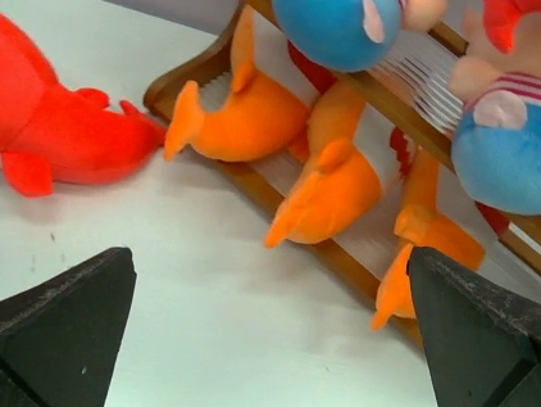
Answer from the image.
**Question:** What's the camera's distance to the surface at (301, 399) (cm)?
**Answer:** 39

**Question:** What's the z-distance of the surface at (23, 263) from the camera (cm)?
**Answer:** 39

**Question:** Measure the straight-line distance from the surface at (187, 297) to the surface at (301, 399). (in cm)
**Answer:** 12

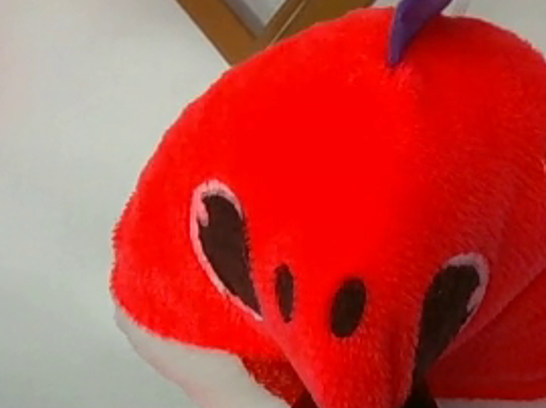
**Question:** What's the camera's distance to the surface at (221, 380) (cm)?
**Answer:** 15

**Question:** What's the z-distance of the surface at (494, 215) from the camera (cm)?
**Answer:** 12

**Question:** Measure the straight-line distance from the surface at (221, 380) to the surface at (462, 202). (in cm)
**Answer:** 6

